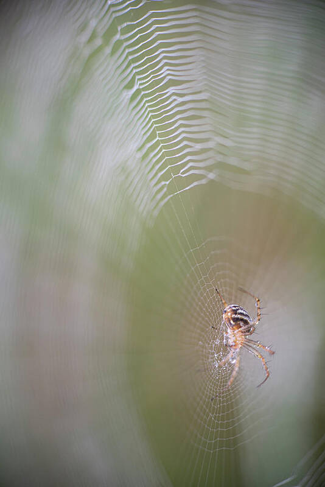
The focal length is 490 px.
Relative to the camera, the spider at x=241, y=335 sits at a depth of 70mm.
Measured end to end, the spider at x=241, y=335 is approximately 14mm.
